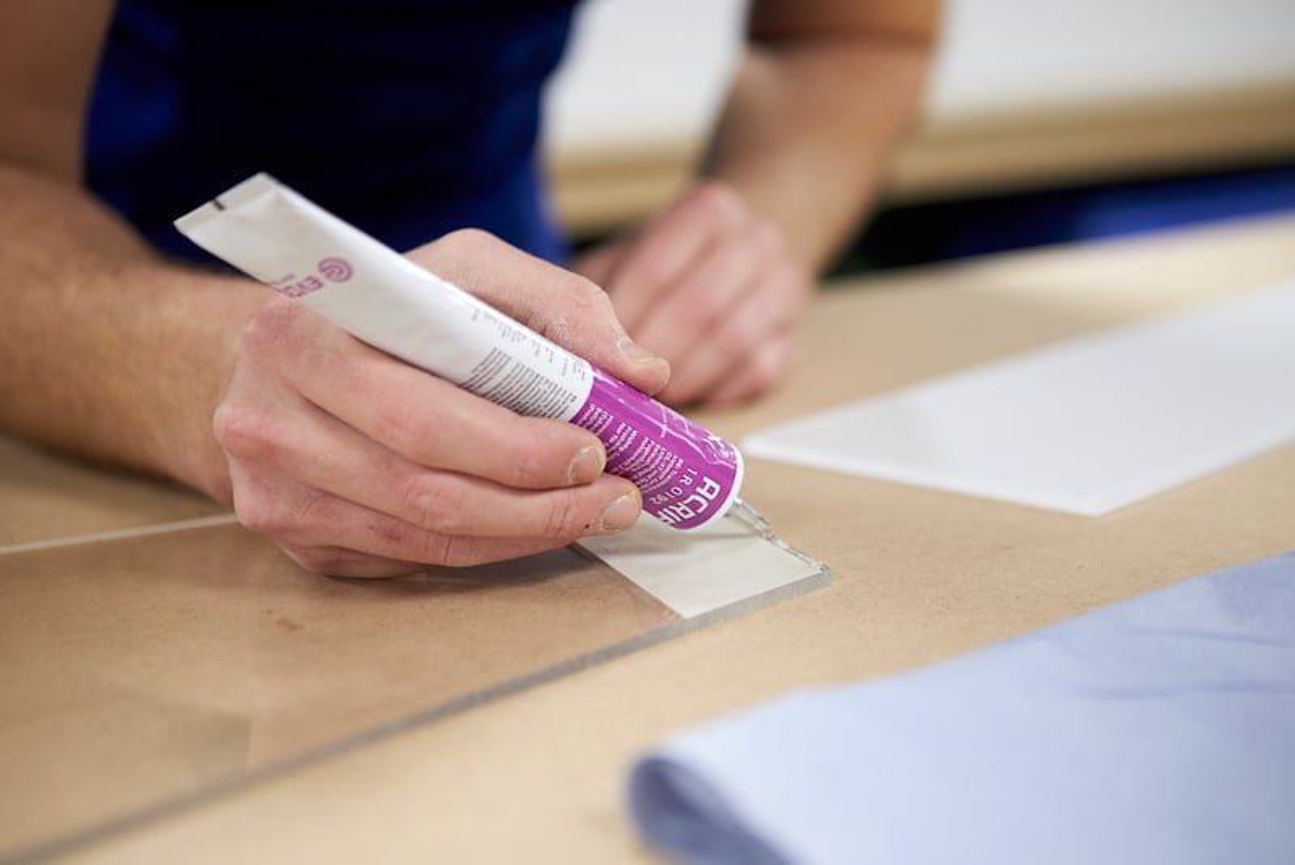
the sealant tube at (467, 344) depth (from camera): 467mm
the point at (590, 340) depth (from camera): 500mm
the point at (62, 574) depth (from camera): 544mm
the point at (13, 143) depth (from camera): 638mm
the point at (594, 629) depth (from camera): 495mm
